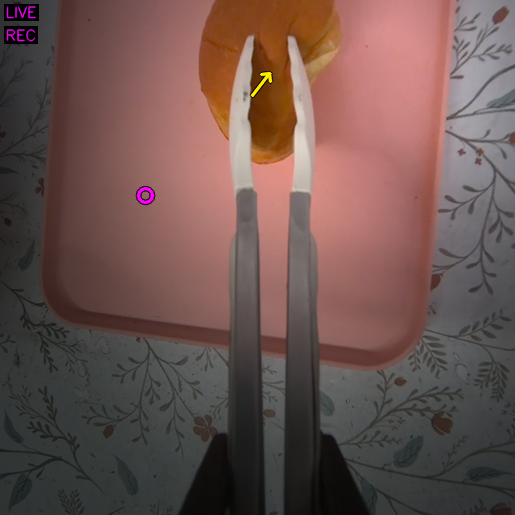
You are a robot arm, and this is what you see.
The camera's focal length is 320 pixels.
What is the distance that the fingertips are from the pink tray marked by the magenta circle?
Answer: 19.3 cm.
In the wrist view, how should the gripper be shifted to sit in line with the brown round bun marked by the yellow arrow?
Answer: Left 0.1 cm; up 10.0 cm.
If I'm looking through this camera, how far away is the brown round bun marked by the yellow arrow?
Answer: 15.1 cm.
